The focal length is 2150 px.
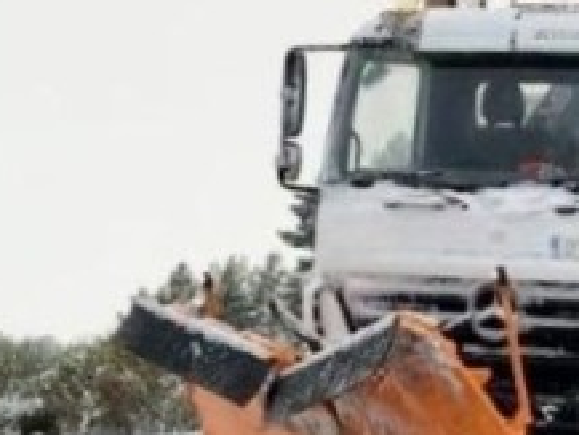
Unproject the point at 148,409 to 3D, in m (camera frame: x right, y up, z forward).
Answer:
(-0.93, -1.29, 14.64)

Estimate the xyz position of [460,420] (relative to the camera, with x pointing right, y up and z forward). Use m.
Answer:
(0.60, -0.71, 7.55)

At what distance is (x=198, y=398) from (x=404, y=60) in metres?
1.76

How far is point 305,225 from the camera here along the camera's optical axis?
32.0 feet

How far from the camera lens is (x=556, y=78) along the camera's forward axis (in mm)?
9298

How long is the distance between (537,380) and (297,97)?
5.68 feet

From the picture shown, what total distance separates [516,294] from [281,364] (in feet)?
3.44

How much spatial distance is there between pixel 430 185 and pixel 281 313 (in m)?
0.93

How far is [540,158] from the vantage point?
30.0 ft

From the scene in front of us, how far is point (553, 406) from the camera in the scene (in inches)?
338

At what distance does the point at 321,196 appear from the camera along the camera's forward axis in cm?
956

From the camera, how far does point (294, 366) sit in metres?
8.16

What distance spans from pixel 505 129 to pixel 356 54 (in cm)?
84

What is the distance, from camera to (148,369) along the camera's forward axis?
14.9 metres

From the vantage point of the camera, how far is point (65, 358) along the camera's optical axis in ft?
53.3

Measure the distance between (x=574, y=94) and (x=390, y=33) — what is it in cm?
94

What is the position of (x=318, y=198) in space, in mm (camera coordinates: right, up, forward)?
(134, 83, 9592)

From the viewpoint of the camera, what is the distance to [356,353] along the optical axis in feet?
24.9
